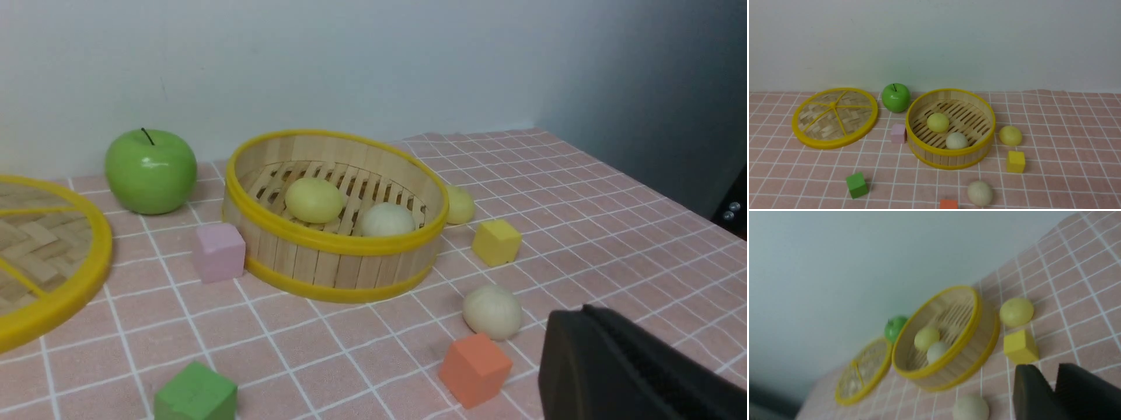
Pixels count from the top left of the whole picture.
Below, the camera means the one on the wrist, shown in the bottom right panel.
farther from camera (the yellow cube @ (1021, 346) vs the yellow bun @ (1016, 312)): yellow bun
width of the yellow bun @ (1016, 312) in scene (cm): 5.4
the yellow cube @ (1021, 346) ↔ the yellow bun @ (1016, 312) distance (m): 0.079
